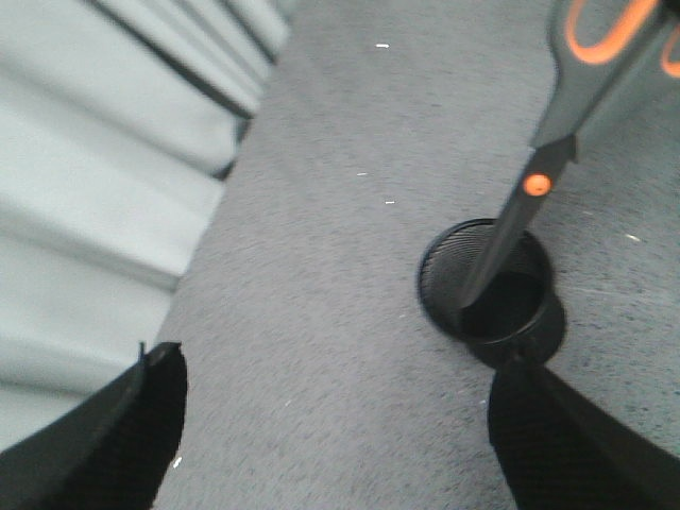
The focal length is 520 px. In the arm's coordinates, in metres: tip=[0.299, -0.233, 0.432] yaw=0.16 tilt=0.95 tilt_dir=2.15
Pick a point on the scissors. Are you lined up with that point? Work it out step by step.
Scissors: at (608, 77)
Where the gripper would land if lowered straight down: (553, 473)
Gap right in the image ≈ 0.074 m
Gap up in the image ≈ 0.121 m
Image right, in the arm's axes = (cos(yaw), sin(yaw)) = (cos(0.16), sin(0.16)) = (0.987, 0.159)
Image up, in the arm's axes = (-sin(yaw), cos(yaw)) = (-0.159, 0.987)
Move = gap right × image right + gap up × image up = 0.074 × (0.987, 0.159) + 0.121 × (-0.159, 0.987) = (0.054, 0.131) m
Target = tip + move = (0.299, -0.233) + (0.054, 0.131) = (0.353, -0.102) m
Distance to move = √(0.054² + 0.131²) = 0.142 m
Lined up (within 0.02 m)? 0.142 ≥ 0.02, so no
